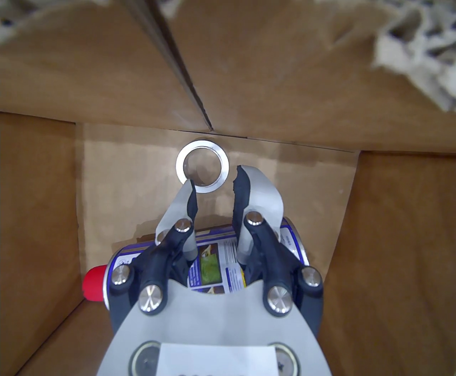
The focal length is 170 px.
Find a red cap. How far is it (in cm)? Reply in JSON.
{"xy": [92, 283], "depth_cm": 15.0}
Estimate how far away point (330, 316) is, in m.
0.174
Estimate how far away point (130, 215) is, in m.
0.181
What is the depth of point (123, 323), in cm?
5.2
